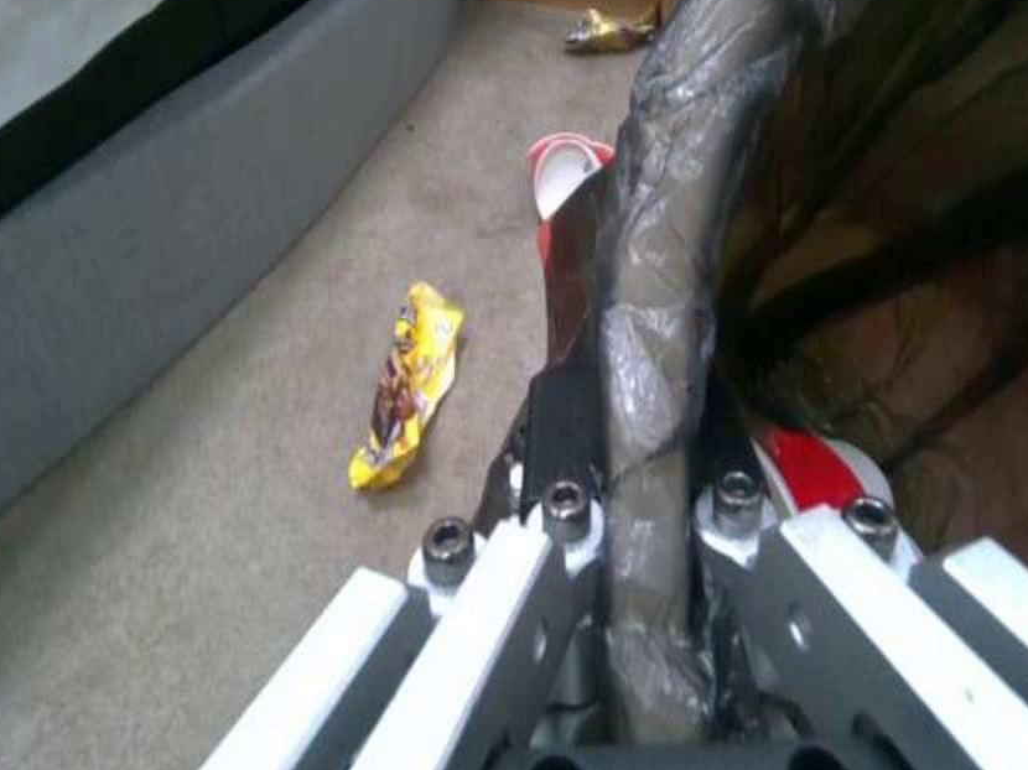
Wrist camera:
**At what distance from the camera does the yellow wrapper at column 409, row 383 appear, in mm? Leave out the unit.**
620

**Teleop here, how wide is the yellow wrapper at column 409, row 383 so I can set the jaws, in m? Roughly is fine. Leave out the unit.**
0.06

